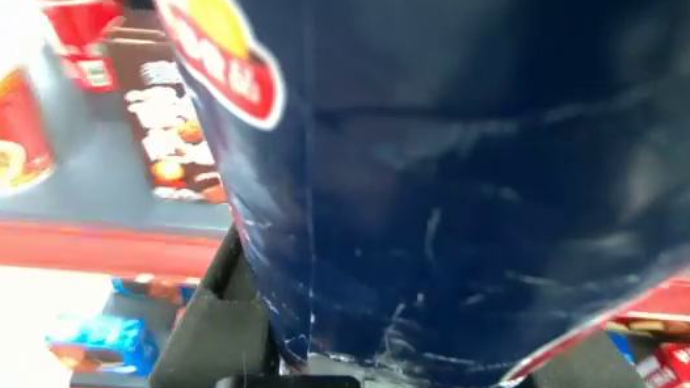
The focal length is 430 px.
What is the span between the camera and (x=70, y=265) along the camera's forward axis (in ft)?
1.145

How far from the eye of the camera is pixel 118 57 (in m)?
0.269

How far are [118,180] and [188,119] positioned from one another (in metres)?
0.124

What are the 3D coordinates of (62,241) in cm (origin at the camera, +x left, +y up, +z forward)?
(23.0, -3.9, 33.9)

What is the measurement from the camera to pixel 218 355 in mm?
71

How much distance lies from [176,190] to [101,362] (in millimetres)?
413

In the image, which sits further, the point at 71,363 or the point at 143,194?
the point at 71,363

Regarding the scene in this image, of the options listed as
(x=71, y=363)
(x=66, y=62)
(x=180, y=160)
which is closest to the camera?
(x=180, y=160)

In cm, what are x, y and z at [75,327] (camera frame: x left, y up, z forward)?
(38.0, -18.8, 58.9)

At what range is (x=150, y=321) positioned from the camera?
69.0cm

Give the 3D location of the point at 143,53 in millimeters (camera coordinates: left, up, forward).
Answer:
(127, 89, 266)

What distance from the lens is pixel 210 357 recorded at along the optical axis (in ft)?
0.232

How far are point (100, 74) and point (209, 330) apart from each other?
459 millimetres

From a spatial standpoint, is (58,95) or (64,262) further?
(58,95)

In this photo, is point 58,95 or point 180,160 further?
point 58,95

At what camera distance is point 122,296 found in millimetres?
708

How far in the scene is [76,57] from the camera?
424 mm

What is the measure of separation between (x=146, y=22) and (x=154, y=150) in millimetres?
93

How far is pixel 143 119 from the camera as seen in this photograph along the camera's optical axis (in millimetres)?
301

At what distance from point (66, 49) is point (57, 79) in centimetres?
5.7

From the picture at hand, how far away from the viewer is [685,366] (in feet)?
2.055

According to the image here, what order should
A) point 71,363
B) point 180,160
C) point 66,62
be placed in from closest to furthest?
1. point 180,160
2. point 66,62
3. point 71,363
